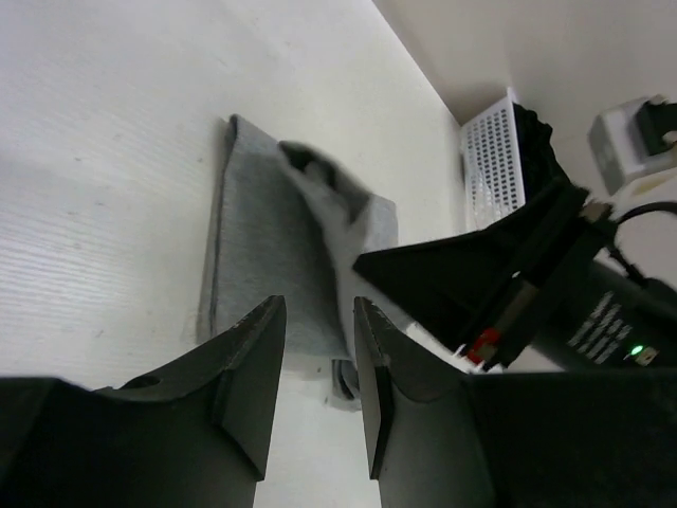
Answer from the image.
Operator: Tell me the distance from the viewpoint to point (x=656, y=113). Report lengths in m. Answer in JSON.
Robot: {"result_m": 0.188}
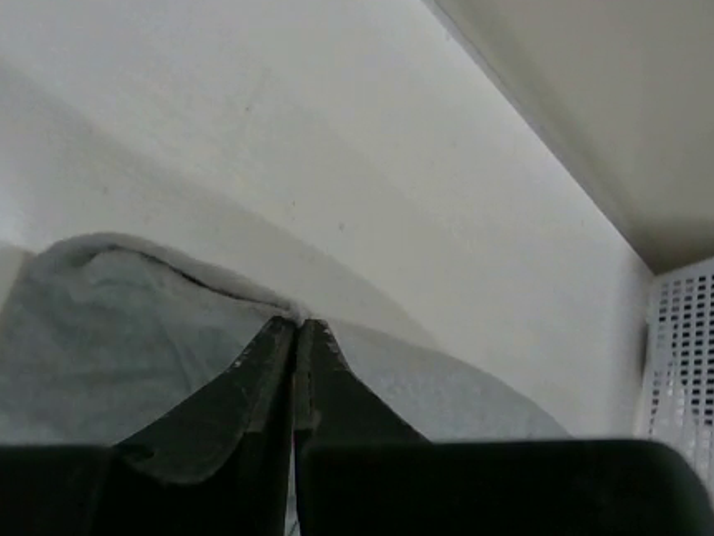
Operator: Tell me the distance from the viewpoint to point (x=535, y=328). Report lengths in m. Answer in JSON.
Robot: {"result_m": 0.562}
